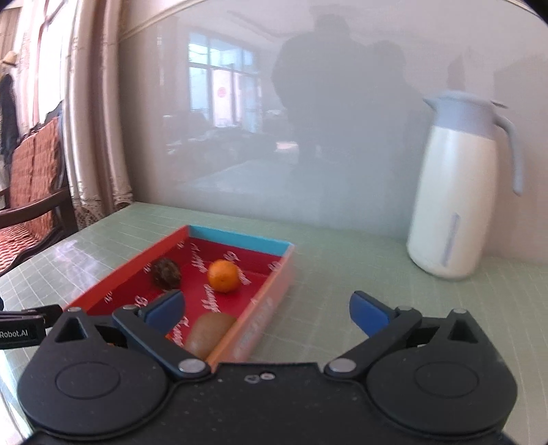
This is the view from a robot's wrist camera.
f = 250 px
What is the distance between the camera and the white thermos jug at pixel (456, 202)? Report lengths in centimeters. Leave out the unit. 25.7
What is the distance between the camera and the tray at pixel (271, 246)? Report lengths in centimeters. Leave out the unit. 31.0
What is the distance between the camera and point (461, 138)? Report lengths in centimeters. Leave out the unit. 23.3
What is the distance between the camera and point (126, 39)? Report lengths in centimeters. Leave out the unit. 50.2
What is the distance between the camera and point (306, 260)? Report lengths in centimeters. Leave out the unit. 36.6
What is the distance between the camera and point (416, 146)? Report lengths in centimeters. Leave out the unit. 35.7
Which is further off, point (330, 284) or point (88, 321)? point (330, 284)
